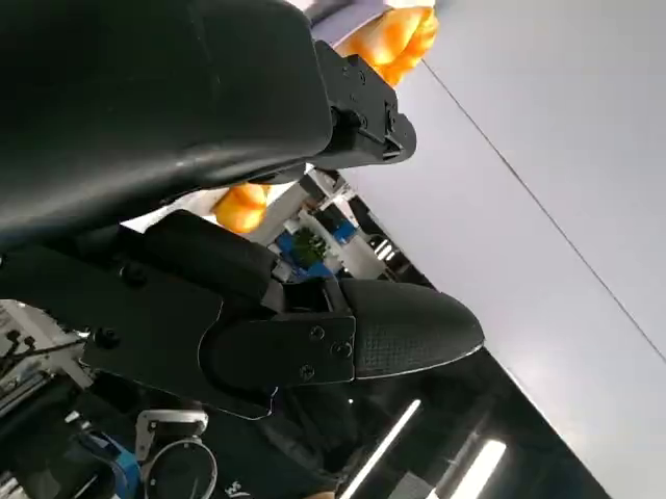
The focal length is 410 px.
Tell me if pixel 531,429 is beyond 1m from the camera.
yes
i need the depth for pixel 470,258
0.84m
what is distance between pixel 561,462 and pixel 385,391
1.60m
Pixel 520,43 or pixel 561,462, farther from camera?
pixel 561,462
